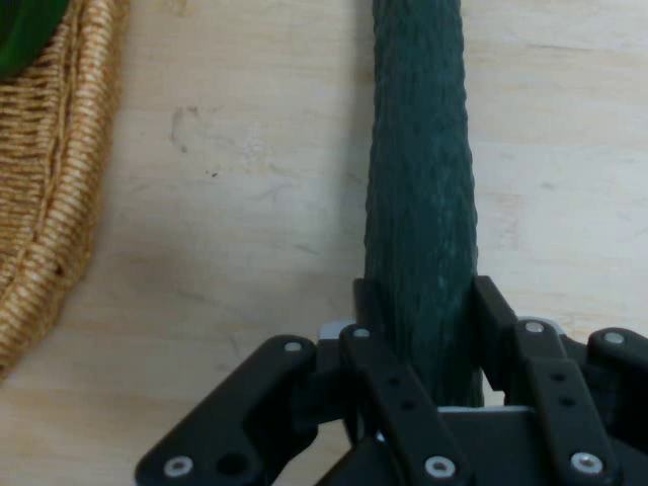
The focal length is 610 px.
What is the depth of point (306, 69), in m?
0.274
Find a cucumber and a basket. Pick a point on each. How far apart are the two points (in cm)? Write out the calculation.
Cucumber: at (421, 215), depth ≈ 18.7 cm
Basket: at (57, 108), depth ≈ 26.2 cm
Offset in the image plane ≈ 15.1 cm
Depth offset = 26.2 - 18.7 = 7.5 cm
Total distance = √(offset in the image plane² + depth offset²) = √(15.1² + 7.5²) = 16.9 cm
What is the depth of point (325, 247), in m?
0.255
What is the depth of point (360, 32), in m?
0.279
